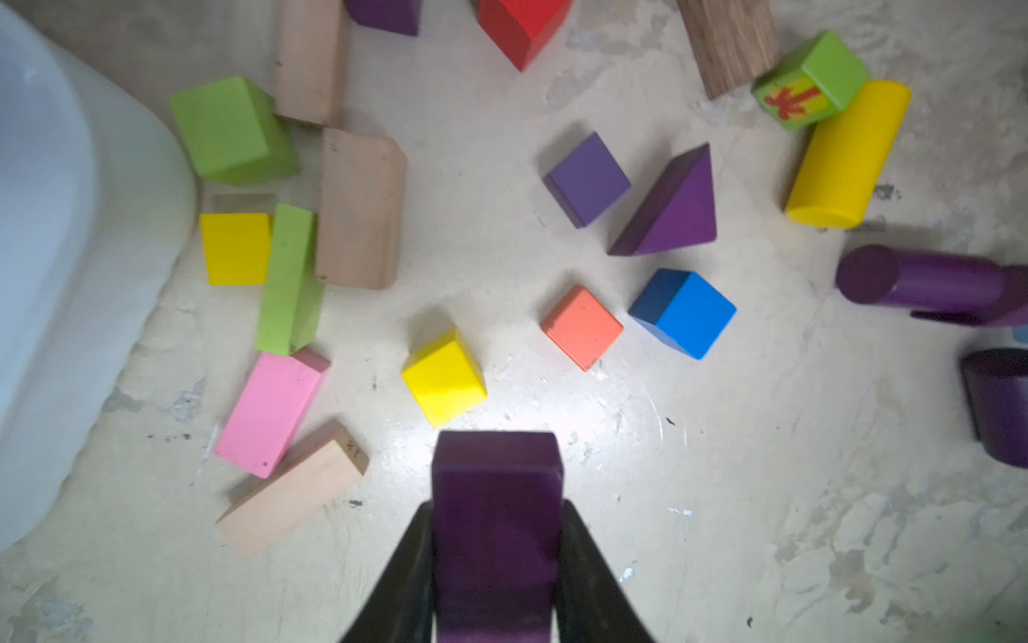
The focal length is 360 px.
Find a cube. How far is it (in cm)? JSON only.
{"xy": [589, 177], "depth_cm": 16.9}
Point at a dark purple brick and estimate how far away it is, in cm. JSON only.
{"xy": [494, 501], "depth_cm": 7.4}
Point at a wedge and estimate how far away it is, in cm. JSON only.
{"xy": [671, 209], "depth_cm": 16.1}
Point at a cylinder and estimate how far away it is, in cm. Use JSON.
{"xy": [917, 284], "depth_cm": 17.6}
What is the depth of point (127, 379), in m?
0.180
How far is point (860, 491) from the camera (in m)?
0.223
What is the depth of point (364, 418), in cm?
19.3
